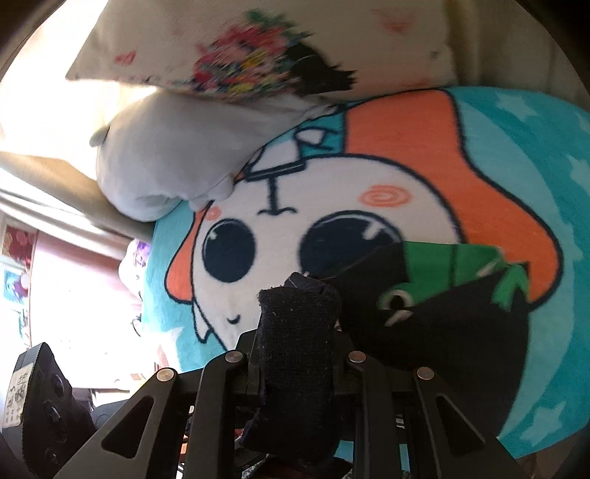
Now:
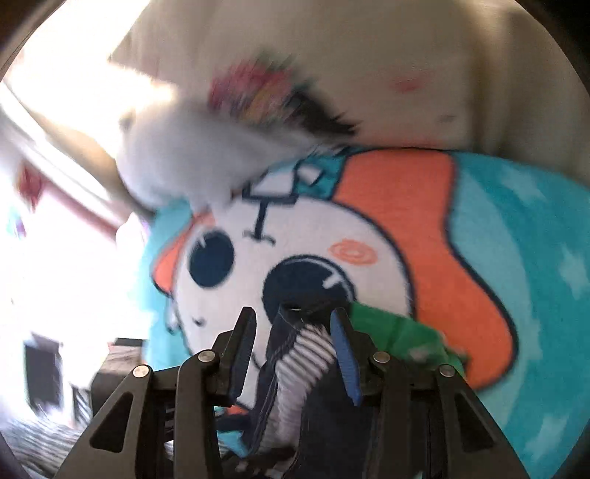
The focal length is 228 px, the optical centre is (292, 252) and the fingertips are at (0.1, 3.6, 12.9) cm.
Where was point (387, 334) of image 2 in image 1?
[447, 264]
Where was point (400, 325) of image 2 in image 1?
[456, 252]
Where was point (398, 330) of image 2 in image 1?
[455, 258]
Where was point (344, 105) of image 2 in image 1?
[338, 58]
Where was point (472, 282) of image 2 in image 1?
[506, 200]
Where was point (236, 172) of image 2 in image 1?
[234, 155]
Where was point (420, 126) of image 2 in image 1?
[413, 65]
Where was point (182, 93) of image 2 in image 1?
[161, 85]
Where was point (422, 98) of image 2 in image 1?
[412, 35]
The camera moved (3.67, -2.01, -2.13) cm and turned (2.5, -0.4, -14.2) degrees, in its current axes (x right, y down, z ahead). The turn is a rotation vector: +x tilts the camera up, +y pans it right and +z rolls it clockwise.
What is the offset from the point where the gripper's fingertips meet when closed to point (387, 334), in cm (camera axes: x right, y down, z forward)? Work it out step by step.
In image 1: (447, 264)
Lens distortion: too large to triangulate
Estimated depth ≈ 16.3 cm
Right of the camera ≈ 7.6 cm
Down from the camera ≈ 6.6 cm
Offset = (right, down, depth) - fingertips = (7.6, 6.6, 16.3) - (0.1, 3.6, 12.9) = (7.5, 3.0, 3.4) cm
If I closed now, would that point be between the fingertips? no
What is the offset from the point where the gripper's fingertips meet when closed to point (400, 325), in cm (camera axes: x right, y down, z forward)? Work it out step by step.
In image 1: (456, 252)
Lens distortion: too large to triangulate
Estimated depth ≈ 16.1 cm
Right of the camera ≈ 8.7 cm
Down from the camera ≈ 5.8 cm
Offset = (right, down, depth) - fingertips = (8.7, 5.8, 16.1) - (0.1, 3.6, 12.9) = (8.6, 2.2, 3.2) cm
If I closed now, would that point be between the fingertips? no
